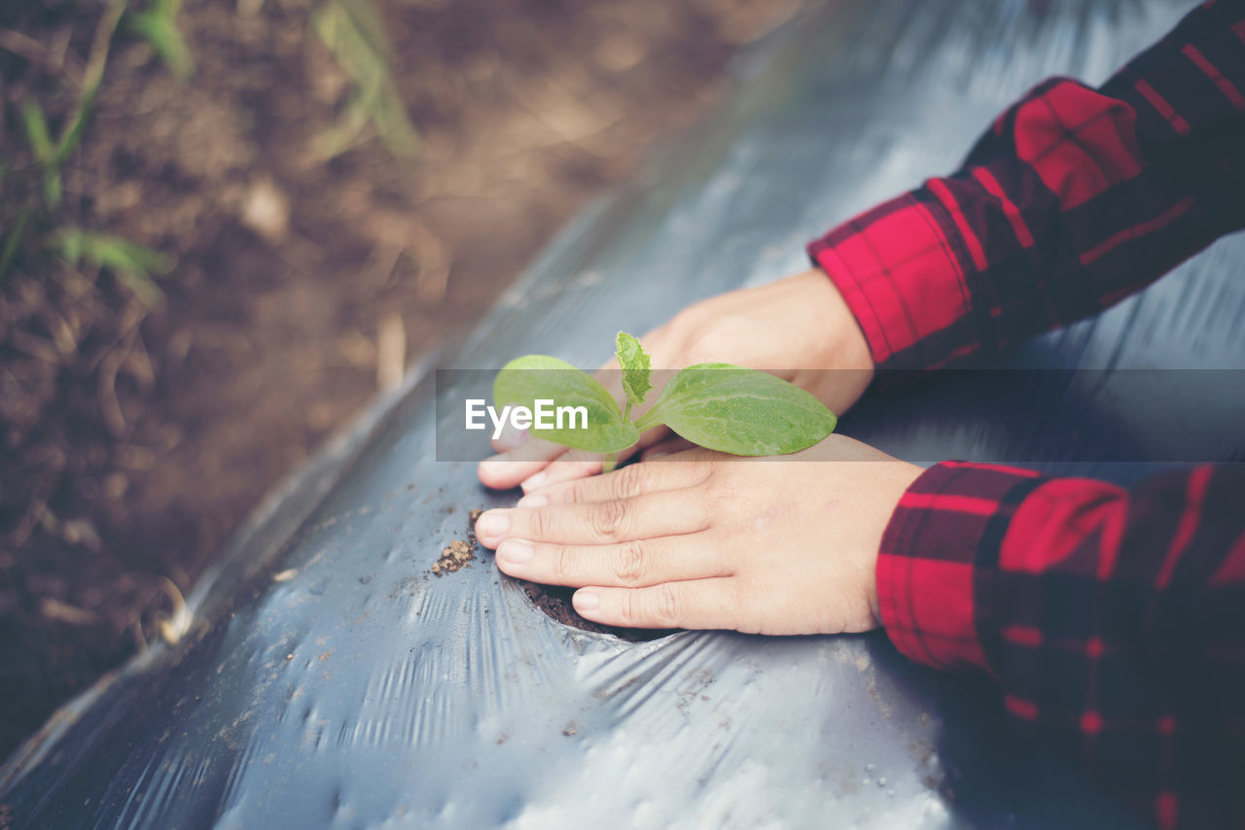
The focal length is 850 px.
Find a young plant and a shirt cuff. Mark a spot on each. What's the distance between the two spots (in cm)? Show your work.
Young plant: pixel (680, 406), depth ≈ 38.8 cm
Shirt cuff: pixel (949, 562), depth ≈ 33.9 cm
Difference in the image plane ≈ 12.2 cm
Depth difference = 38.8 - 33.9 = 4.9 cm
Distance = √(difference in the image plane² + depth difference²) = √(12.2² + 4.9²) = 13.1 cm
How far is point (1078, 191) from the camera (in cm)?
42.0
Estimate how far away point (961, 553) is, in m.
0.338
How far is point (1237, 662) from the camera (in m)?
0.271
